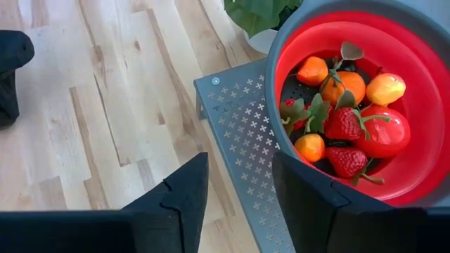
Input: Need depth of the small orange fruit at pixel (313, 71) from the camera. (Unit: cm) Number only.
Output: 24.3
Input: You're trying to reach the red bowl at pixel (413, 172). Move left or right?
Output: right
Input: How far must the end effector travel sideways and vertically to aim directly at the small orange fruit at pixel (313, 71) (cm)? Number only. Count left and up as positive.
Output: [-8.4, +2.4]
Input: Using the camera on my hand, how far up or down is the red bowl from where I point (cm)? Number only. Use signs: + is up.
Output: -6.0
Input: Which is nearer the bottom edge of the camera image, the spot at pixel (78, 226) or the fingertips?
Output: the spot at pixel (78, 226)
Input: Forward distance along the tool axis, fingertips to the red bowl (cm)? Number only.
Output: 8.8
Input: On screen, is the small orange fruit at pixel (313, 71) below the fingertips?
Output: no
